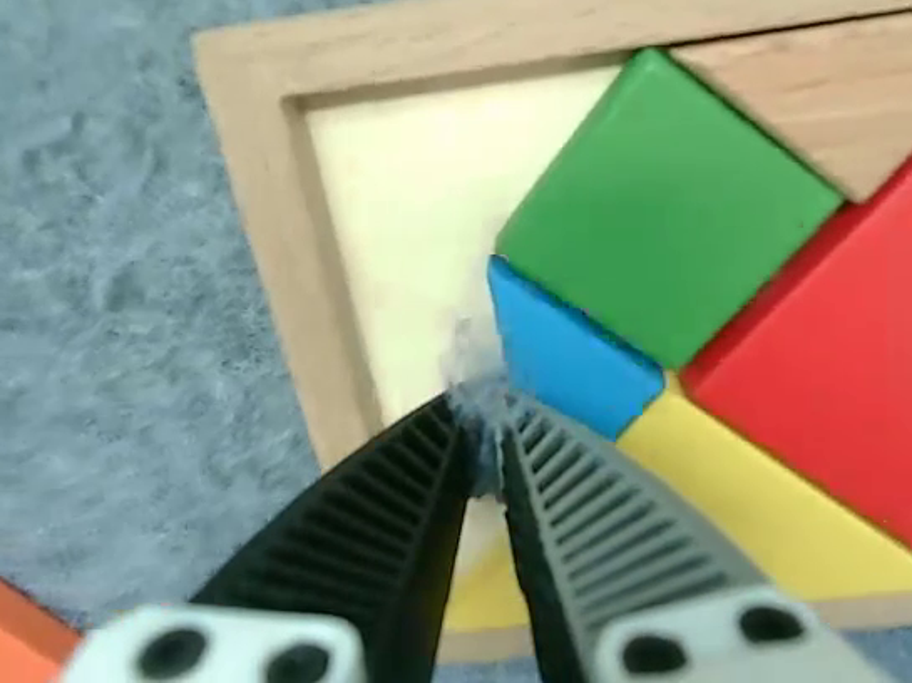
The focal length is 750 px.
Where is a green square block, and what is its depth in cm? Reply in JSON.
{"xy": [670, 206], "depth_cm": 10.4}
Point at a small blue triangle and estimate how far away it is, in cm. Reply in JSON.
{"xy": [563, 355], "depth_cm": 11.3}
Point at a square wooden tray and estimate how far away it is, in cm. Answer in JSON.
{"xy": [253, 179], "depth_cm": 10.6}
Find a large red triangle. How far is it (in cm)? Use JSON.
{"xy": [887, 333], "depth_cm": 11.2}
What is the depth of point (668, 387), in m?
0.119
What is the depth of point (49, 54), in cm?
10.8
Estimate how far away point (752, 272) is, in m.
0.108
